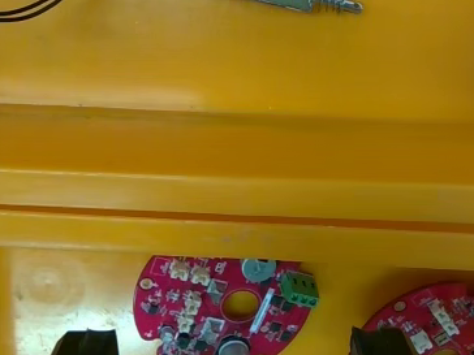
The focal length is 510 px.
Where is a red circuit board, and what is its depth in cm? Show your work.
Position in the image: (194, 301)
Edge pixels: (135, 312), (305, 320)
Size in pixels = √((305 − 135)² + (320 − 312)²) = 170 px
Physical size ≈ 8.8 cm
Depth = focal length × physical size / size in pixels = 510 × 8.8 / 170 = 26.4 cm
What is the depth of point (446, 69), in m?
0.237
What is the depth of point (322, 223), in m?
0.187
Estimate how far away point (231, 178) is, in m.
0.184
